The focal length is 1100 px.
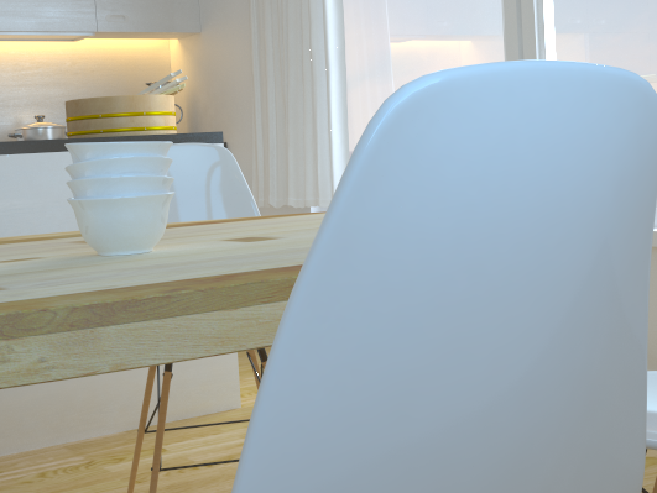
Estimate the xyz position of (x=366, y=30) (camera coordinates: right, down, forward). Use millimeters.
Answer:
(168, -955, 4817)

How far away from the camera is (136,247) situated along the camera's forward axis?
151cm

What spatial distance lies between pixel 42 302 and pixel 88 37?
4832 millimetres

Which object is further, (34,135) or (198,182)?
(34,135)

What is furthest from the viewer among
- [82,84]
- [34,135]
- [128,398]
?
[82,84]

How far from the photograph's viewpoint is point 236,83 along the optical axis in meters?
5.61

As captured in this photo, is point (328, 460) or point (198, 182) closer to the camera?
point (328, 460)

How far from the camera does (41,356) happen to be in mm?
975

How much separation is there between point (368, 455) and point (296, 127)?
430 centimetres

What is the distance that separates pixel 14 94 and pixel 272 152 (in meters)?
1.52

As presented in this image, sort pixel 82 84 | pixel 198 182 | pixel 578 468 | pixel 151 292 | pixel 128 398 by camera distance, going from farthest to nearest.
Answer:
pixel 82 84 > pixel 128 398 > pixel 198 182 > pixel 151 292 > pixel 578 468

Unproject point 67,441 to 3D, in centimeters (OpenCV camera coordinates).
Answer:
(-82, 61, 341)

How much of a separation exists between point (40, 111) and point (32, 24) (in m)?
0.59

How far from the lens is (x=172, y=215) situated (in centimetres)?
273

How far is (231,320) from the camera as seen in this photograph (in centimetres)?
107

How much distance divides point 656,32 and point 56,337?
3.00 m

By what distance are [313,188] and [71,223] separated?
1692 mm

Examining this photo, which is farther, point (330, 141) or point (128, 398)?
point (330, 141)

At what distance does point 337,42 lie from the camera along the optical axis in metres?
4.78

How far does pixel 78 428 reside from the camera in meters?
3.43

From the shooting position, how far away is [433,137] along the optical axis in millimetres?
678

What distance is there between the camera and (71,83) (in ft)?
19.2

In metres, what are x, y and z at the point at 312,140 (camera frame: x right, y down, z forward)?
(-0.07, -0.48, 4.89)
